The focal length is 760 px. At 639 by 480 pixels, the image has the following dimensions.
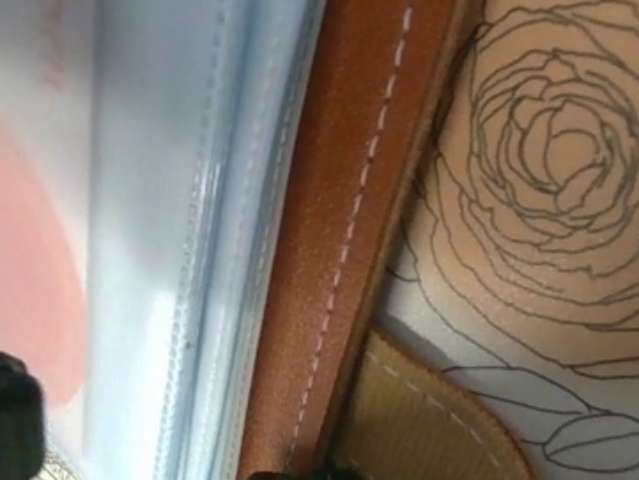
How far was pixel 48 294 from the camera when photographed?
10.5cm

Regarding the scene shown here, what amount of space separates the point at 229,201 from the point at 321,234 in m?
0.01

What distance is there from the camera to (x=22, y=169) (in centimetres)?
9.7

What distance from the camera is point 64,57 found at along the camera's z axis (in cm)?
8.3

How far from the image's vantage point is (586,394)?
0.07 m

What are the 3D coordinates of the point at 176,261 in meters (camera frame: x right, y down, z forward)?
(-0.016, 0.002, 0.083)

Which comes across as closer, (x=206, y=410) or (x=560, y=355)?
(x=560, y=355)

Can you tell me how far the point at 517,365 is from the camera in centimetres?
7.1

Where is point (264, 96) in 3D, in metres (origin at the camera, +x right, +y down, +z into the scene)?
(-0.005, -0.013, 0.068)

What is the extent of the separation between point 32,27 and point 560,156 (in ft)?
0.19

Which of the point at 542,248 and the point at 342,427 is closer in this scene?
the point at 542,248

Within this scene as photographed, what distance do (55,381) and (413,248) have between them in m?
0.07

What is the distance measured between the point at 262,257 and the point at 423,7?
3.0cm

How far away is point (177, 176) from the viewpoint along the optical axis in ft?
0.26

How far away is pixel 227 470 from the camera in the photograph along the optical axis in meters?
0.10

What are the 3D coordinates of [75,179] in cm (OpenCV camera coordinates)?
(-2.9, -0.7, 9.0)

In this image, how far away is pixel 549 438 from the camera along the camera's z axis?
71 millimetres

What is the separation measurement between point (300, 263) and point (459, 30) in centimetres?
2.8

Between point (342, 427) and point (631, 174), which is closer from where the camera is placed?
point (631, 174)

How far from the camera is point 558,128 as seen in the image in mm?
61
